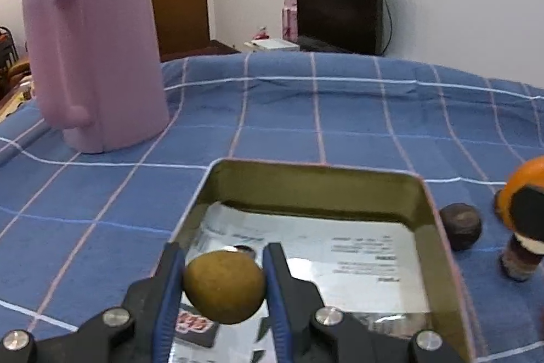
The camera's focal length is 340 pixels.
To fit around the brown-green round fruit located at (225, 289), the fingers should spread 2.6 cm.
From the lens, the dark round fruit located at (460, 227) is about 19.3 cm away.
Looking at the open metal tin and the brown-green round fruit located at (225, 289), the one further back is the open metal tin.
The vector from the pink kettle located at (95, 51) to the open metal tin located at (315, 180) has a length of 24.6 cm.
